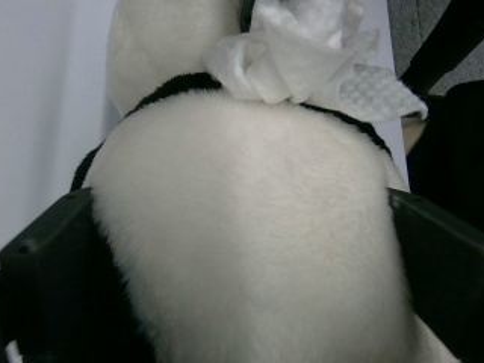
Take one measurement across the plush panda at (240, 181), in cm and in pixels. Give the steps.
Real size ≈ 9.4 cm
Edges: (86, 181), (403, 181)
Size in pixels = 403 - 86 = 317 px
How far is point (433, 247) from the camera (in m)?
0.072
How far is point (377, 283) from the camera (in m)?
0.077
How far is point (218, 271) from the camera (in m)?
0.076
